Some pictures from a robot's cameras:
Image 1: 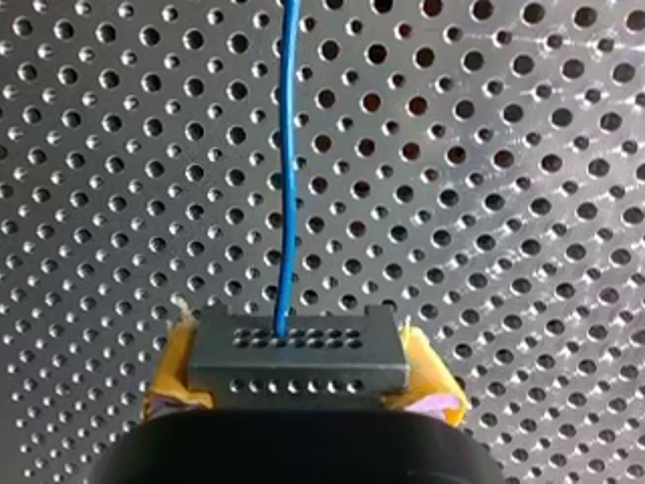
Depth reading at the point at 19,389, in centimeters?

35.3

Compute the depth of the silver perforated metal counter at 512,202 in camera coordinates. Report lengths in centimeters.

28.2

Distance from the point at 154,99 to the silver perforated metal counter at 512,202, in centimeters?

17.1

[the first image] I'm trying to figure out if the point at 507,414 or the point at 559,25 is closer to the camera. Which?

point at 559,25

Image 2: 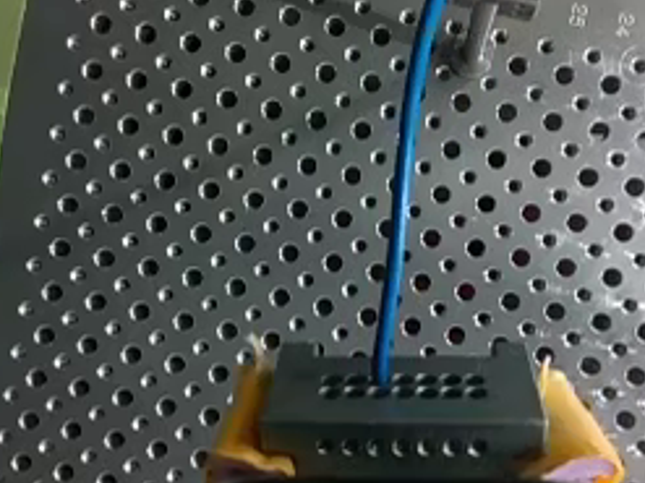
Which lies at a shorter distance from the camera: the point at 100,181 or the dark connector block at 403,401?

dark connector block at 403,401

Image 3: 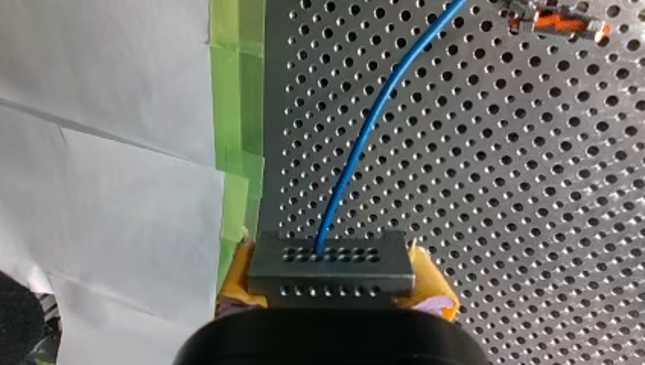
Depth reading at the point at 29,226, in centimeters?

59.6

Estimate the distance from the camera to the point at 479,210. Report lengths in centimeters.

40.6

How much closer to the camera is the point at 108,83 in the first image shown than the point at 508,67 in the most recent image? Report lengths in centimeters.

6.6

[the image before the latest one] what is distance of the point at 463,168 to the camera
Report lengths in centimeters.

33.9

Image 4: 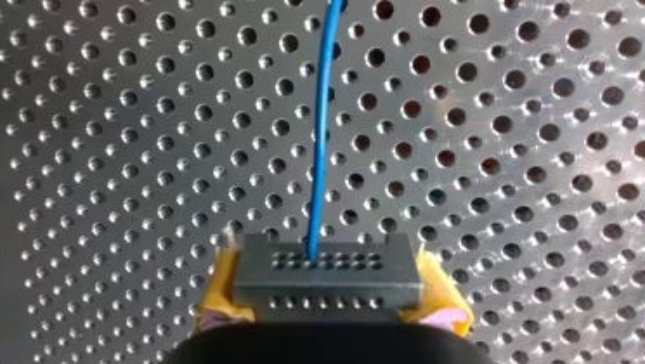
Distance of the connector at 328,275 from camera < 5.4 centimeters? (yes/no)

No

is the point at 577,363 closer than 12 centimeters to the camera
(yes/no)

No

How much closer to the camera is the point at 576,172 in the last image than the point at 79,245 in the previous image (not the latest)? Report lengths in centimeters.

34.9

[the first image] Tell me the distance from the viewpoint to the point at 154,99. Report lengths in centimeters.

28.0

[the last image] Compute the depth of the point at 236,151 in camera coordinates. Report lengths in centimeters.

26.6

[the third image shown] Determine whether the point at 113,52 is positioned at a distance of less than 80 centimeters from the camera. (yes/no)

Yes

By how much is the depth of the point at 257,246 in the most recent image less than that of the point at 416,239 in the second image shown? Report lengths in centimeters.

22.2

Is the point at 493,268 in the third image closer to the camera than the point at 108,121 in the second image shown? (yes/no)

No

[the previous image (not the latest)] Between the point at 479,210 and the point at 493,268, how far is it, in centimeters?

6.0

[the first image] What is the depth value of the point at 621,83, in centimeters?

26.0

